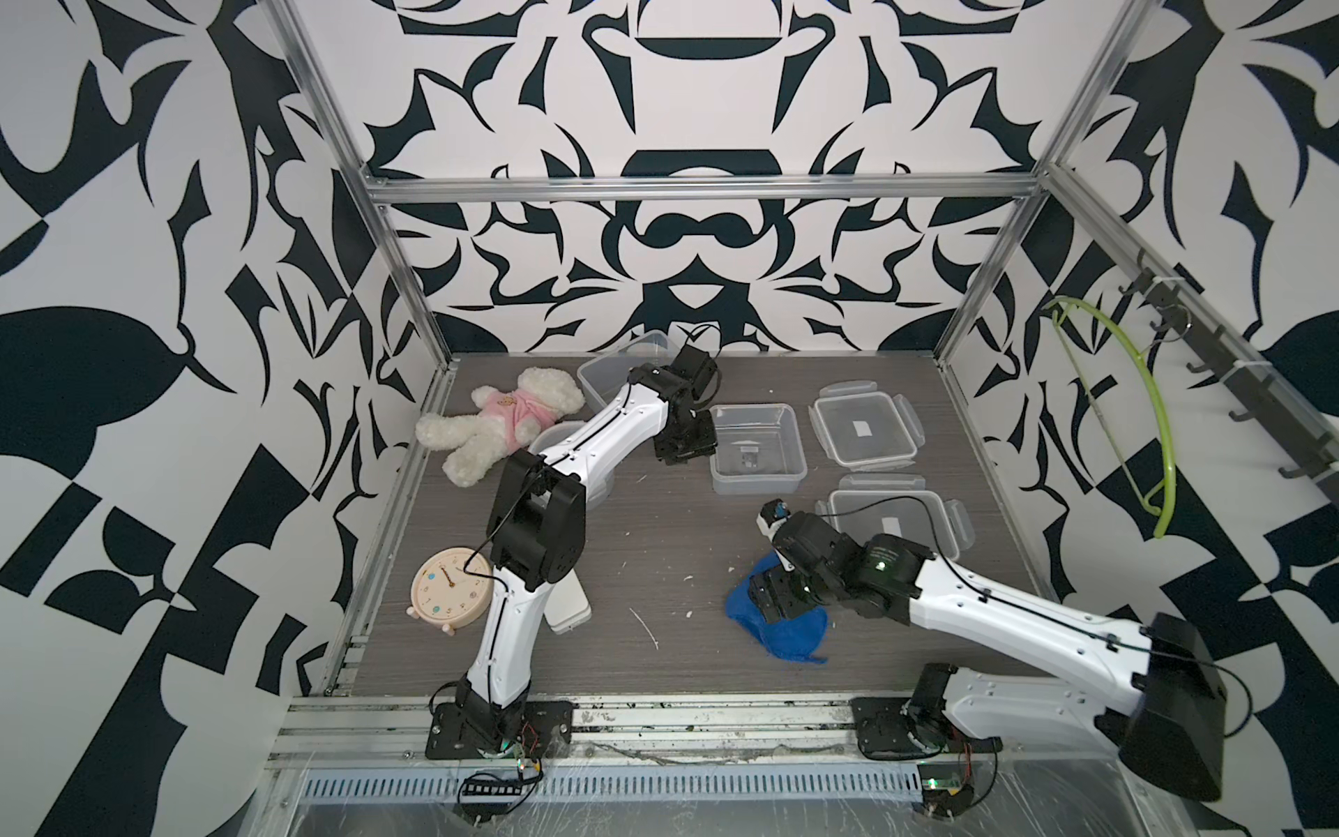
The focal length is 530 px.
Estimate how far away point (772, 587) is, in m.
0.696
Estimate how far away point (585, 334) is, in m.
1.221
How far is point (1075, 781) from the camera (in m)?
0.713
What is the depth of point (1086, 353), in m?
0.852
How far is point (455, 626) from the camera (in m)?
0.821
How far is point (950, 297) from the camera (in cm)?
115.4
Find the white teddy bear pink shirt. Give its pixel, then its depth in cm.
(504, 422), 99.4 cm
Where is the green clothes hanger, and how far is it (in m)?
(1148, 504), 0.710 m
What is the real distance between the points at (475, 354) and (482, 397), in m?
0.228
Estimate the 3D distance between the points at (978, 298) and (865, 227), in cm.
31.0
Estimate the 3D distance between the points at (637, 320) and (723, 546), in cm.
54.7
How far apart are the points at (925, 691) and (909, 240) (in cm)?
80.3
